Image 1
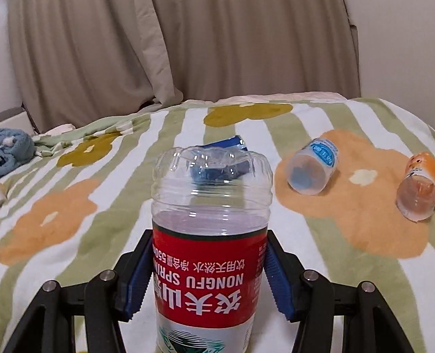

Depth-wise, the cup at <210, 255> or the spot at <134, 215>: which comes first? The cup at <210, 255>
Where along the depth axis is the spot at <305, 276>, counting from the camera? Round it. 0.08 m
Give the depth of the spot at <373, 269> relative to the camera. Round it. 0.13 m
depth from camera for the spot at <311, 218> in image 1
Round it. 0.21 m
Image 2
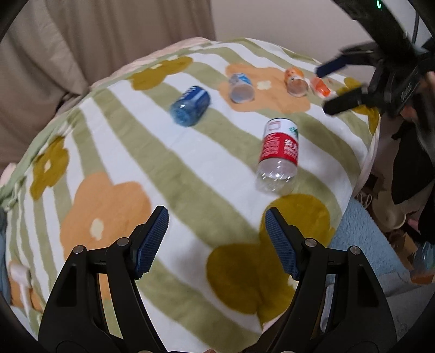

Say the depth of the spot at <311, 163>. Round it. 0.28 m
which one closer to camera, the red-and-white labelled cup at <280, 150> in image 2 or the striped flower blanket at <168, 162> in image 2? The red-and-white labelled cup
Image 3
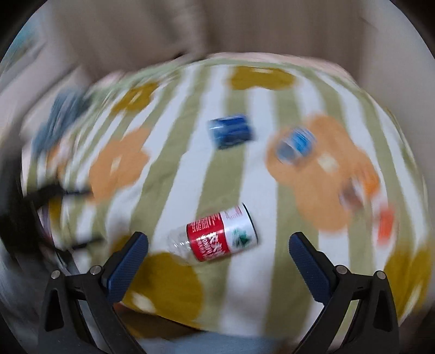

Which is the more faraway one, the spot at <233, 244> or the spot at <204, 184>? The spot at <204, 184>
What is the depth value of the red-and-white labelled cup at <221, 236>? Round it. 0.21 m
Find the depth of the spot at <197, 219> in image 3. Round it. 0.29 m
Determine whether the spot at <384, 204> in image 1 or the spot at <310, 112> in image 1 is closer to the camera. The spot at <384, 204> in image 1
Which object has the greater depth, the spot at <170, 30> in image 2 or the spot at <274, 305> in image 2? The spot at <170, 30> in image 2
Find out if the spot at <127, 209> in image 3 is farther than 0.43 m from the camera No
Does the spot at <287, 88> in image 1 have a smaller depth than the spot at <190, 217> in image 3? No
